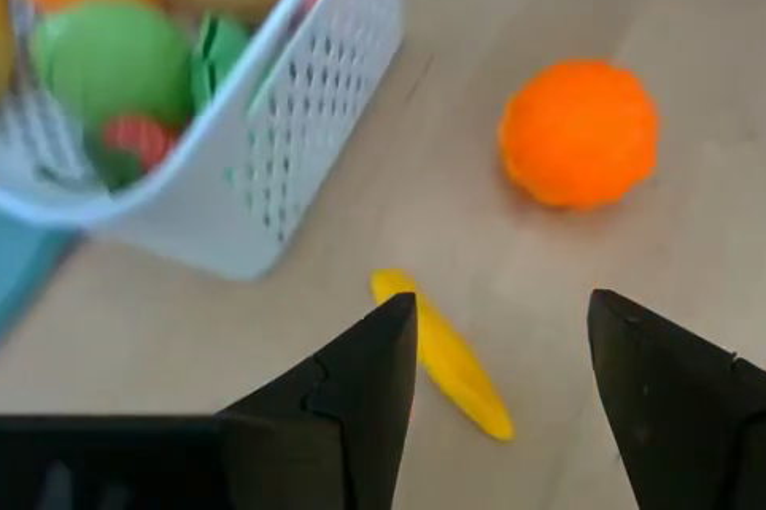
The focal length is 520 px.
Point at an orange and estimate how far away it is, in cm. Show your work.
Location: (579, 123)
Edges: (499, 134), (655, 134)
Size in pixels = 655 - 499 = 156 px
Actual size: about 5.1 cm
Distance = focal length * actual size / size in pixels = 520 * 5.1 / 156 = 17.0 cm
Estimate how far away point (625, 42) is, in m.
0.22
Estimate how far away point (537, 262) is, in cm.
18.3
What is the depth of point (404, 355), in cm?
9.1
